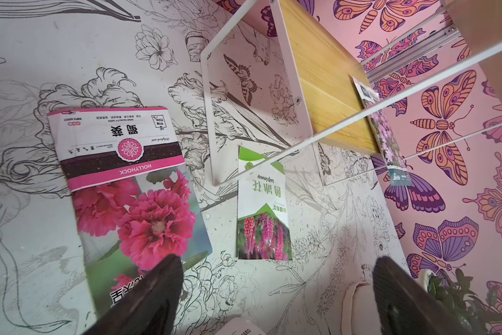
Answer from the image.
Ignoring sideways offset, the seed bag @ (384, 133) is ahead of the fingertips along the approach axis by 26.9 cm.
To be in line with the seed bag @ (384, 133), the fingertips should slide 16.3 cm right.
